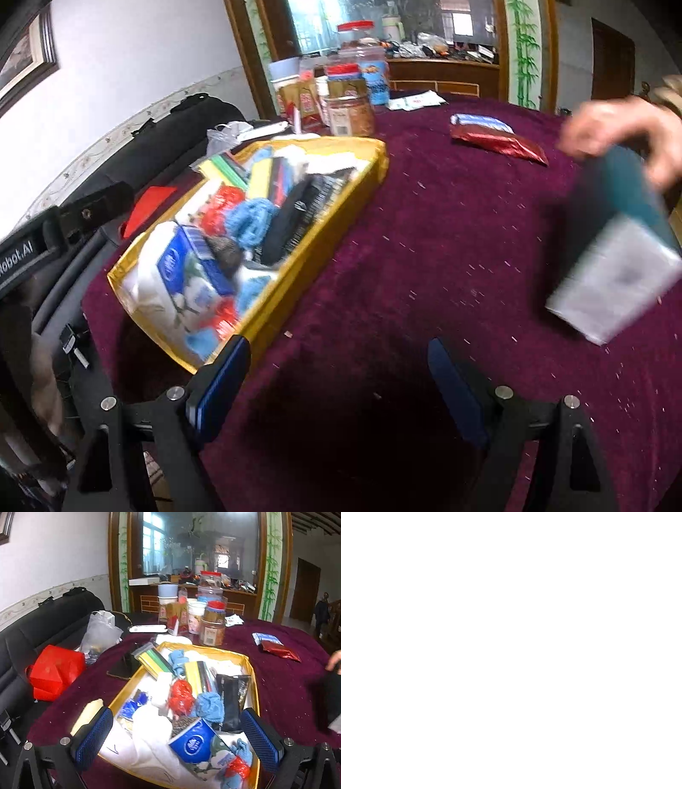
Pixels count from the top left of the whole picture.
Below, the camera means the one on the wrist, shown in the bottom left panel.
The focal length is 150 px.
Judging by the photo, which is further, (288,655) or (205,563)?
(205,563)

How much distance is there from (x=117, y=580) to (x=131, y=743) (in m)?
1.758

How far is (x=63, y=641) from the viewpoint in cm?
97.6

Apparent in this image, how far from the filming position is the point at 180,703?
23.9 centimetres

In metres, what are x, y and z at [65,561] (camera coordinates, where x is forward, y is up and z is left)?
(1.050, 0.881, 1.020)

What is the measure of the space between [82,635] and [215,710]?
3.967ft

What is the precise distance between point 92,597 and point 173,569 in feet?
2.794

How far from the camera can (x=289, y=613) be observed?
11.789 feet

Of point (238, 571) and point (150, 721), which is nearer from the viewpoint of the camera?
point (150, 721)

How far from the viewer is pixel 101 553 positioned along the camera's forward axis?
1.421m

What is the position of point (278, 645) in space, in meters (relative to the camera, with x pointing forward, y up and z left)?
(0.462, 0.028, -0.391)

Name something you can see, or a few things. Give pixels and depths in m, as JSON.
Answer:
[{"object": "red box", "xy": [54, 673], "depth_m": 0.602}, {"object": "blue tissue pack", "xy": [194, 742], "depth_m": 0.156}, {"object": "gold tray", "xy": [253, 680], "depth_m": 0.274}, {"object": "red foil packet", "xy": [281, 650], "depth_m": 0.429}, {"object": "phone", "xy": [125, 664], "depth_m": 0.385}, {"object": "black pouch", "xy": [232, 698], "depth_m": 0.240}]

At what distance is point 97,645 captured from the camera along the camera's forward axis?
37.40 inches

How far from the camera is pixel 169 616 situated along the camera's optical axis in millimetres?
523

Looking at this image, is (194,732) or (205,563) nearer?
(194,732)

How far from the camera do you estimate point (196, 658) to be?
36.5cm

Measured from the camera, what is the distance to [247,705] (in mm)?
256

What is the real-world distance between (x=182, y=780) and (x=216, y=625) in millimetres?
399
